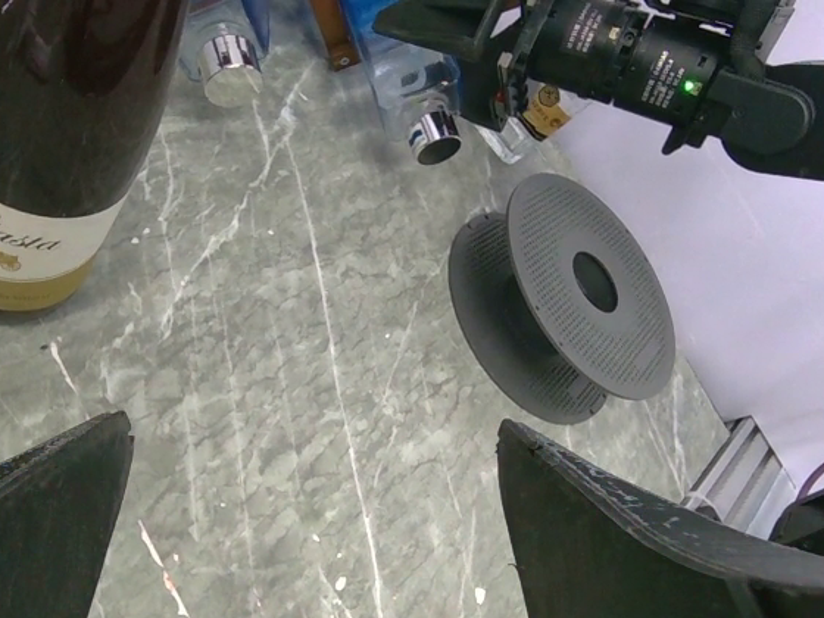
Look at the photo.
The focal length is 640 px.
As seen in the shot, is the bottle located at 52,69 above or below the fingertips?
Above
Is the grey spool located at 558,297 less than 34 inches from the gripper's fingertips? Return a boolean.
True
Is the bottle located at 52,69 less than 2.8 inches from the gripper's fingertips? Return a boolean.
False
